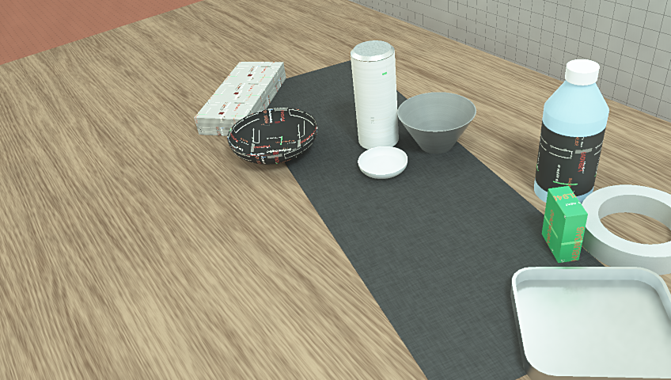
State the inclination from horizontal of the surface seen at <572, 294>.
0°

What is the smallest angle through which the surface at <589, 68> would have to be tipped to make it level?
1°

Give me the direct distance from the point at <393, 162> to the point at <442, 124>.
0.09 metres

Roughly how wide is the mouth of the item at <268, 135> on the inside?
0.12 metres

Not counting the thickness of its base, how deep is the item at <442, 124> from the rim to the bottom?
0.04 metres

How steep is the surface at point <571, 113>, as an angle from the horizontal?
59°

